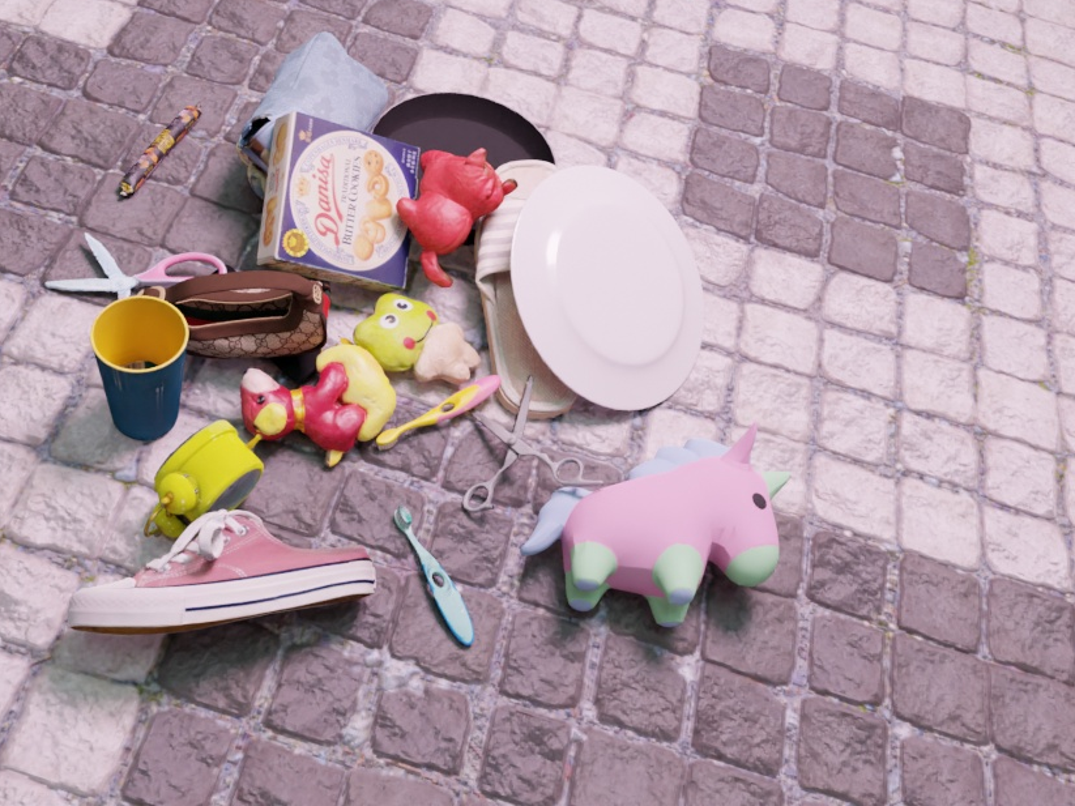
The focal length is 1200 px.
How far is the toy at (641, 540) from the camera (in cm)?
102.0
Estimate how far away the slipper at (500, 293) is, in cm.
116.1
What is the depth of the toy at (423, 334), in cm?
113.0
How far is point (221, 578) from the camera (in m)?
0.894
